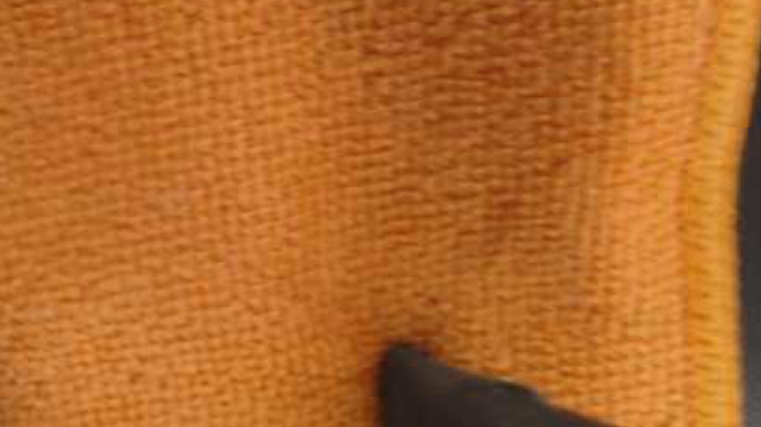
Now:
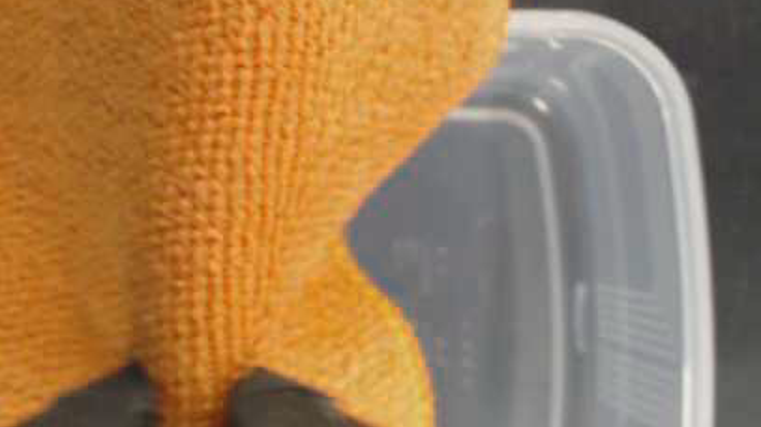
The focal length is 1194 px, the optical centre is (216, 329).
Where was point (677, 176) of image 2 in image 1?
out of view
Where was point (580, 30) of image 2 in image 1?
out of view
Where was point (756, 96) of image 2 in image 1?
out of view
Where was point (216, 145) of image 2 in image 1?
out of view
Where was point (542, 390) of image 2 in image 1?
out of view
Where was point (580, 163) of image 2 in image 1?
out of view
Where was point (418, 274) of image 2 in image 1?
out of view
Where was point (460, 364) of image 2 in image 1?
out of view
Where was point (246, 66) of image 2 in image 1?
out of view
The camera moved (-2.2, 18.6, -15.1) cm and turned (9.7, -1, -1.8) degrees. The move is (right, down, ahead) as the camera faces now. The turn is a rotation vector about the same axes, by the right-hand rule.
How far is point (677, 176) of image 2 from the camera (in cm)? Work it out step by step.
Match in image 1: out of view, so can't triangulate
Depth ≈ 26.9 cm
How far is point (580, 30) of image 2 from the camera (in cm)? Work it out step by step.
Match in image 1: out of view, so can't triangulate
Depth ≈ 25.1 cm
